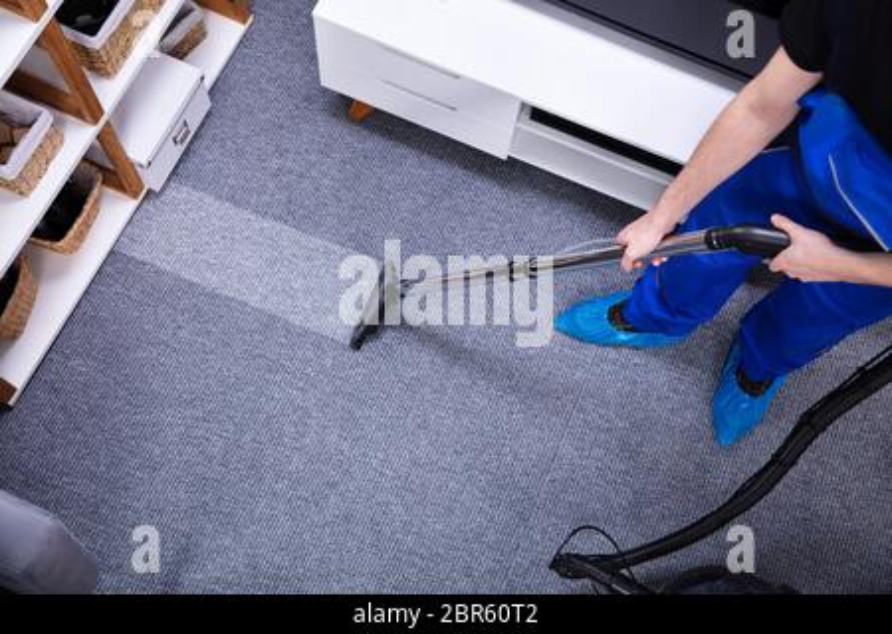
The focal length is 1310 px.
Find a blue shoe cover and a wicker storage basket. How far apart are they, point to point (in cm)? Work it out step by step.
Blue shoe cover: pixel (601, 325), depth ≈ 326.8 cm
Wicker storage basket: pixel (84, 212), depth ≈ 316.1 cm
Difference across the image ≈ 128.7 cm
Depth difference = 326.8 - 316.1 = 10.7 cm
Total distance = √(difference across the image² + depth difference²) = √(128.7² + 10.7²) = 129.1 cm
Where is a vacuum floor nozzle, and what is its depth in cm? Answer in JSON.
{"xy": [371, 314], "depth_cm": 319.1}
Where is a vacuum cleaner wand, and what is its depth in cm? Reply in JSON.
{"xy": [565, 262], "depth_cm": 276.8}
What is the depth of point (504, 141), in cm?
323.5
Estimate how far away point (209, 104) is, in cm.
343.0
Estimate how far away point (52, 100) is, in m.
2.99
